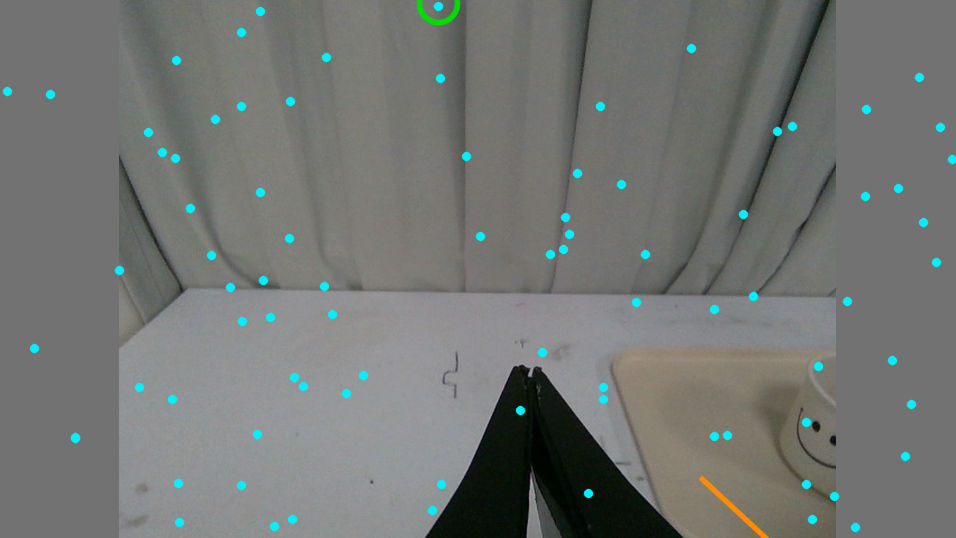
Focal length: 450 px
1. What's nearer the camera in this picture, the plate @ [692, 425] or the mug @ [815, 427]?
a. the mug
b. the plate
a
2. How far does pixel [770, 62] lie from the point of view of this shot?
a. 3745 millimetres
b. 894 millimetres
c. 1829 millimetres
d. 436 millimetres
d
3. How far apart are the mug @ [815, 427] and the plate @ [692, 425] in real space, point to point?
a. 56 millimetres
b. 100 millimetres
b
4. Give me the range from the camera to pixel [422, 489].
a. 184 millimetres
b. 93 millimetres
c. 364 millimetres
c
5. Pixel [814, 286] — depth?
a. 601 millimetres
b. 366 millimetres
a
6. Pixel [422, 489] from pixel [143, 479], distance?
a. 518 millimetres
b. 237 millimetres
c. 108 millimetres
b
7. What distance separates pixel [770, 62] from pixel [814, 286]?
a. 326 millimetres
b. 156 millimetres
a
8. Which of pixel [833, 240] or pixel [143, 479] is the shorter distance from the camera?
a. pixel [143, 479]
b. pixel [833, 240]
a
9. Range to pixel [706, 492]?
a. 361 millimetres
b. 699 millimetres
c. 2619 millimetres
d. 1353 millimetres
a
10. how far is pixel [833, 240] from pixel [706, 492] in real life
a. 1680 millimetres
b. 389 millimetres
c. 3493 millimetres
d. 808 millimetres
b
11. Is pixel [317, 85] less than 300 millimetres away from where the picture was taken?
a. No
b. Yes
a
